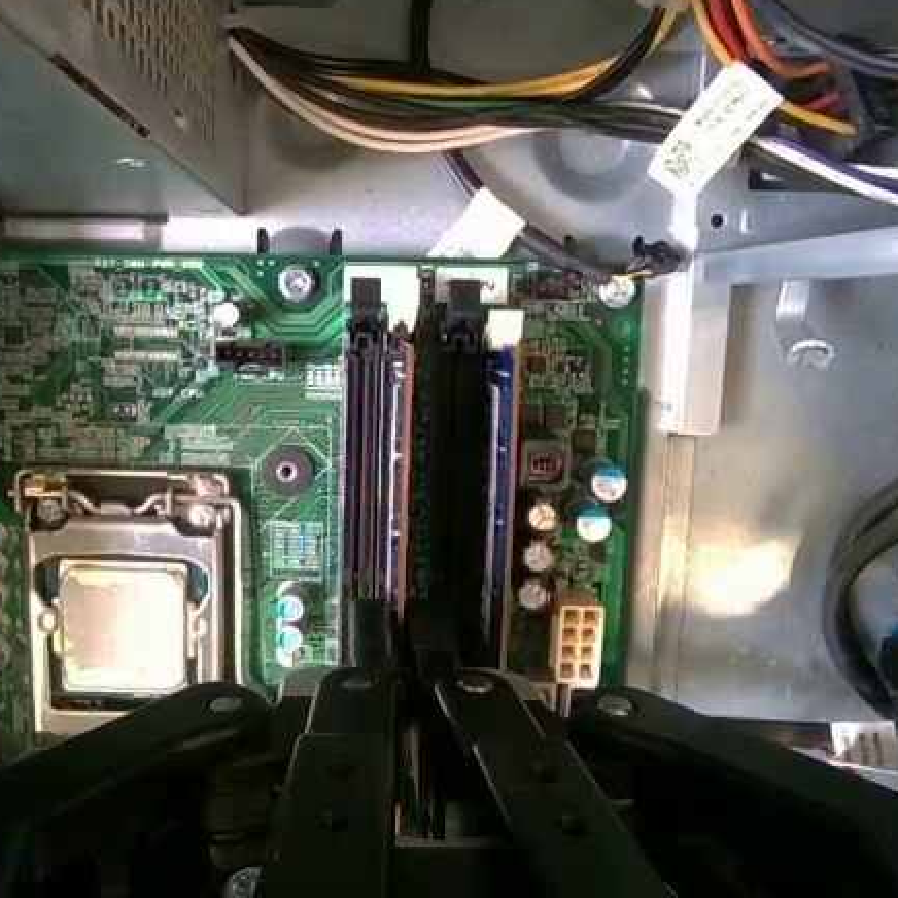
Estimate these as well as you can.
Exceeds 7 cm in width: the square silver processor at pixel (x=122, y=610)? No
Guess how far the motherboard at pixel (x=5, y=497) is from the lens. 19.2 cm from the camera.
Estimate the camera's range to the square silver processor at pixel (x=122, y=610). Roughly 19.1 cm from the viewpoint.
